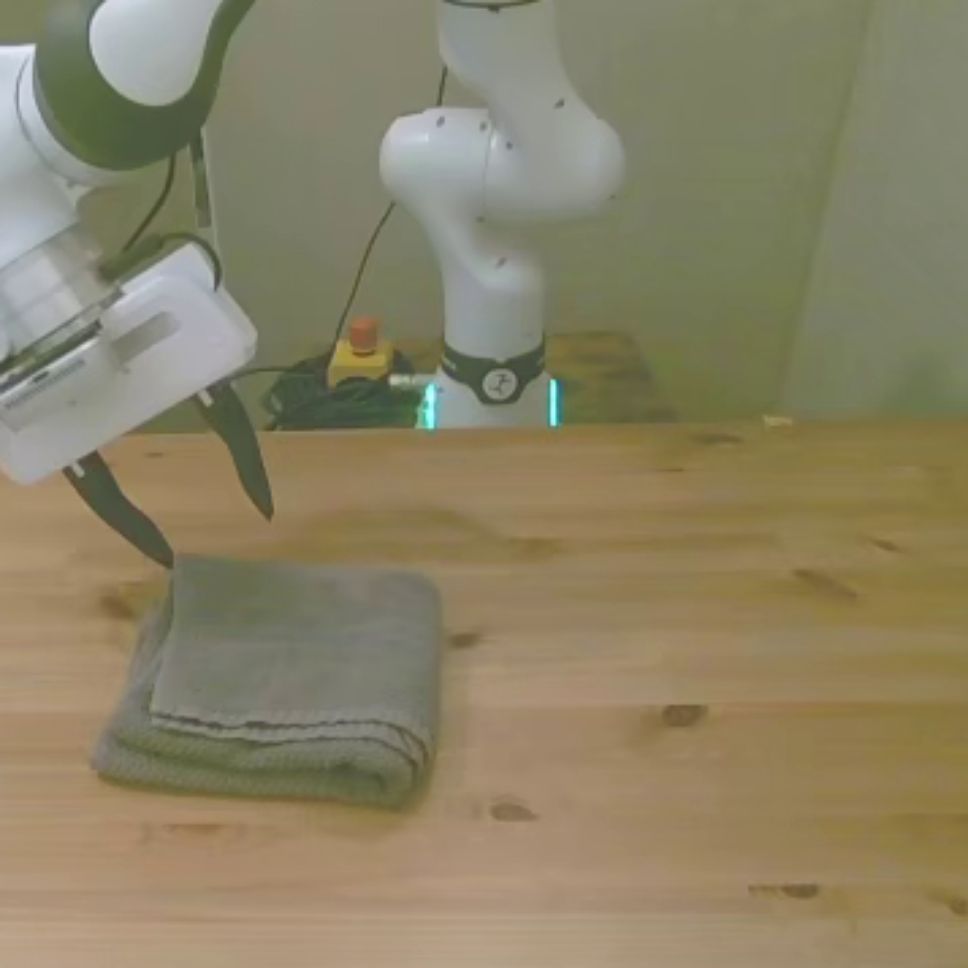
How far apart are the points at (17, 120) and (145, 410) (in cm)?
19.1
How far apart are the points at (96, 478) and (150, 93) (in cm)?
26.1
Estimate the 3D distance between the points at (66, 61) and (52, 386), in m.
0.21
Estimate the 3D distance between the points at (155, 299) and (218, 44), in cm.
15.0
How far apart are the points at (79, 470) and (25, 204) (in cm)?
17.9
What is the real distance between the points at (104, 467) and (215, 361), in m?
0.12
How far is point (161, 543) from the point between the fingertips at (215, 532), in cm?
4.2
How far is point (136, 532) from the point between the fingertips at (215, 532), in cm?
5.4
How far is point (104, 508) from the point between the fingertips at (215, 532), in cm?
7.8
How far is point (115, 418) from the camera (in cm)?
69.6
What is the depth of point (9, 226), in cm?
63.1
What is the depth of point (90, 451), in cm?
72.6
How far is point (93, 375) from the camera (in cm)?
68.5
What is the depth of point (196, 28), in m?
0.59
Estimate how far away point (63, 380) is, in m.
0.69
